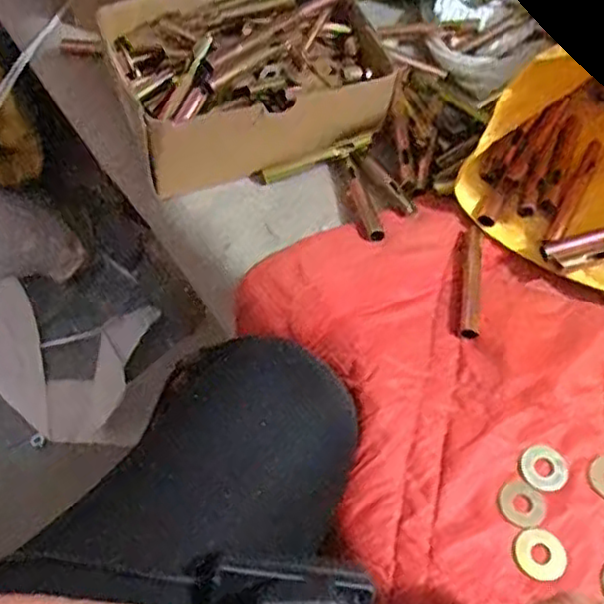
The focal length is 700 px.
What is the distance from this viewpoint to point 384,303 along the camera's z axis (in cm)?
43.7

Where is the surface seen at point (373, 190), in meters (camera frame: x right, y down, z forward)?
(0.052, -0.080, 0.504)

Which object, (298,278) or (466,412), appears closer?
(466,412)

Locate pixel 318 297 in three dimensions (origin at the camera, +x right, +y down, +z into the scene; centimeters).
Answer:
(1.0, -0.3, 43.4)

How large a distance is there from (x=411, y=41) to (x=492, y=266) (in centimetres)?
27.0

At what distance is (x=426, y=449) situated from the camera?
0.380 metres

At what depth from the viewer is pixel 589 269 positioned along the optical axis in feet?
1.455

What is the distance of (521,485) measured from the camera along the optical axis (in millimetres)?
374

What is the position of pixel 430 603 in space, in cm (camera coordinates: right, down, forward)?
(6.2, 14.7, 34.2)

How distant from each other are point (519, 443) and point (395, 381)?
0.245 feet

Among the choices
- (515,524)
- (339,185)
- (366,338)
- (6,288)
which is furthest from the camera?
(6,288)

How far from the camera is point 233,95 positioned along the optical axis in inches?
19.15

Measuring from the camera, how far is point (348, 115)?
0.505 m

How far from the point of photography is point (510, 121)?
449 mm

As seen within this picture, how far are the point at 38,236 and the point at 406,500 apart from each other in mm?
788

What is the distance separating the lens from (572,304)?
1.464 feet

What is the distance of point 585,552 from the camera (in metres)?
0.358

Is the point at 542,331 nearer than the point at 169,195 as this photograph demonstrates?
Yes

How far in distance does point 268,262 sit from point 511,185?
172 mm

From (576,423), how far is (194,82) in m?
0.341

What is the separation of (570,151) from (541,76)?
0.072 m

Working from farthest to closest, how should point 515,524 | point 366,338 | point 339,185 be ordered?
point 339,185, point 366,338, point 515,524
